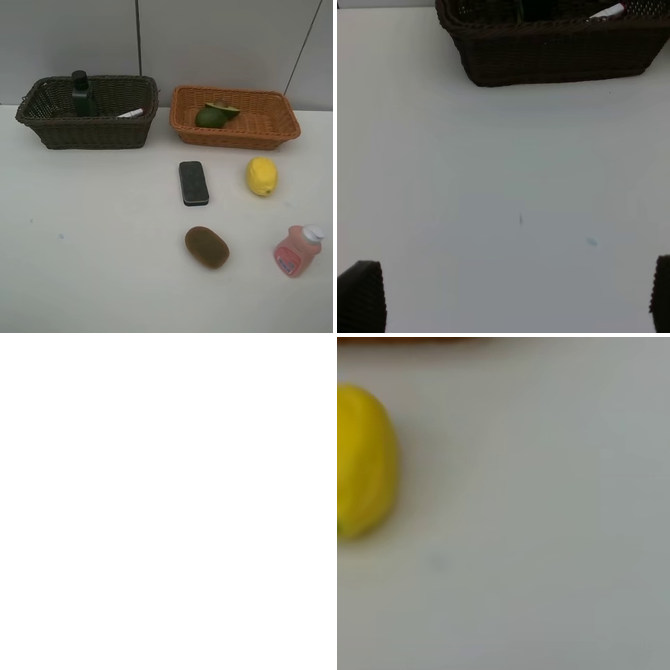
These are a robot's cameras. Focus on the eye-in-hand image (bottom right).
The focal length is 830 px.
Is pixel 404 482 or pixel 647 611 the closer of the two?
pixel 647 611

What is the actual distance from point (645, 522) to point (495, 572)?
0.08 meters

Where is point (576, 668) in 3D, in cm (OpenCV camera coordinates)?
(3.3, 7.5, 37.3)

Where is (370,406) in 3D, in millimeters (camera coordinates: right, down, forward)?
(-65, -47, 412)

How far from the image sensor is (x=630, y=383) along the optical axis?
46.6 centimetres

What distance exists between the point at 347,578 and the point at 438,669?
68mm

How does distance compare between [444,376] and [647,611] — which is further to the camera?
[444,376]

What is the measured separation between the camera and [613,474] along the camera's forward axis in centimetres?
43.2

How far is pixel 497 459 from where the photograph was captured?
1.453 ft

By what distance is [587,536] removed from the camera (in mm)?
412

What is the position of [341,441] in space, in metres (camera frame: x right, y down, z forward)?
(-0.076, -0.029, 0.394)

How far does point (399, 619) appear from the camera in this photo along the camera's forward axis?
1.291 ft

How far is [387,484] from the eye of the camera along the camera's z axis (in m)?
0.40

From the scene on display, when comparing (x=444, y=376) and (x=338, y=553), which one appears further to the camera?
(x=444, y=376)

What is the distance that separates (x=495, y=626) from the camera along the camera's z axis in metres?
0.39

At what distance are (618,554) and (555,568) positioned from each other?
3.1 centimetres

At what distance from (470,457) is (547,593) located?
0.09 m

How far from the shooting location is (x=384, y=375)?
1.581ft

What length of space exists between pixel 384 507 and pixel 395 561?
2.8cm

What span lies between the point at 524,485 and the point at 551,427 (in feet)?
0.13

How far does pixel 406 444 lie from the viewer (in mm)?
453
